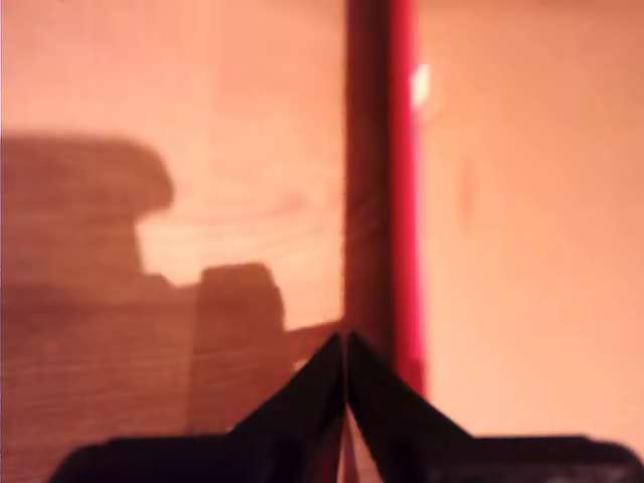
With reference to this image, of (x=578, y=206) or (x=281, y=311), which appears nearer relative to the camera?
(x=281, y=311)

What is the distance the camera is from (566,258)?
314mm

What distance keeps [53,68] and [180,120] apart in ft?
0.168

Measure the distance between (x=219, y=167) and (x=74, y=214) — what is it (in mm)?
63

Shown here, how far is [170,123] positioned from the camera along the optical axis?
204 millimetres

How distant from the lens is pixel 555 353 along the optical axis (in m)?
0.285

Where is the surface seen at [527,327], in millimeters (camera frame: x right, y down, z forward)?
(120, 47, 282)

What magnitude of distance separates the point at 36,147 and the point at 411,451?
0.182 metres

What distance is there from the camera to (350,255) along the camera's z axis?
9.24 inches

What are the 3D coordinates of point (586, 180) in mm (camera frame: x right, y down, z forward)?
(187, -52, 339)

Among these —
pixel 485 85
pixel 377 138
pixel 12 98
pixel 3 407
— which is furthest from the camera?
pixel 485 85

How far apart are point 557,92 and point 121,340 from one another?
0.350 metres

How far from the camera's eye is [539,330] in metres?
0.285

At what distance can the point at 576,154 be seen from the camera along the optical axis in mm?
343

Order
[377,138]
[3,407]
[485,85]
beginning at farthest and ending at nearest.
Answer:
[485,85]
[377,138]
[3,407]

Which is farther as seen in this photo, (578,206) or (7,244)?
(578,206)

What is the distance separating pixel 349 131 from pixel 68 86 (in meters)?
0.134

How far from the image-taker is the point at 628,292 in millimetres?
316

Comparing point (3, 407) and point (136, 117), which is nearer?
point (3, 407)

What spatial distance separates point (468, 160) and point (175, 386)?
8.61 inches

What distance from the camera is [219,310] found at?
0.196 meters

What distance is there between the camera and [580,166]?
1.116ft

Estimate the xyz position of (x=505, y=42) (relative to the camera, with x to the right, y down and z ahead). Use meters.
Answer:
(0.128, -0.155, 0.340)
